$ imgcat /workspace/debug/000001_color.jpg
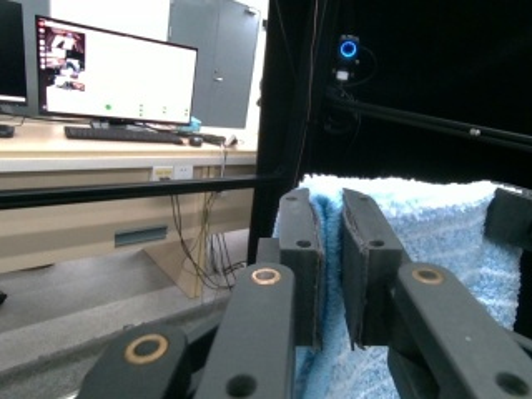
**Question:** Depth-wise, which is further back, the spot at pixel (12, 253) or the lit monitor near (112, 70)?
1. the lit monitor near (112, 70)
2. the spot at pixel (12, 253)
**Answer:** 1.

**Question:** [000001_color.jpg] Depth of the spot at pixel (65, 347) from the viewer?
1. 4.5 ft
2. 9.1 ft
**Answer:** 1.

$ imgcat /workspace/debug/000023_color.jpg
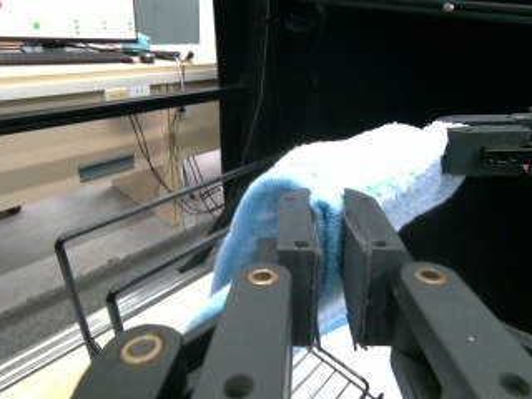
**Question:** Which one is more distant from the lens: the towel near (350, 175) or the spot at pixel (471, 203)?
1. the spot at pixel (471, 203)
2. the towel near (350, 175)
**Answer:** 1.

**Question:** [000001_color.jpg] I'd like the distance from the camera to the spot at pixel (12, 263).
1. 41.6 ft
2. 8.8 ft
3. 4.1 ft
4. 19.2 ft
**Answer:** 3.

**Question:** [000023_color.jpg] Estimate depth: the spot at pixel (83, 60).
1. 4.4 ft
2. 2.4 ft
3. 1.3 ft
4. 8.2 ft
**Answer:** 1.

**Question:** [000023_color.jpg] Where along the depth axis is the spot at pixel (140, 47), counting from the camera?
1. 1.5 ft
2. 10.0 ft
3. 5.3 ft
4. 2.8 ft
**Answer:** 3.

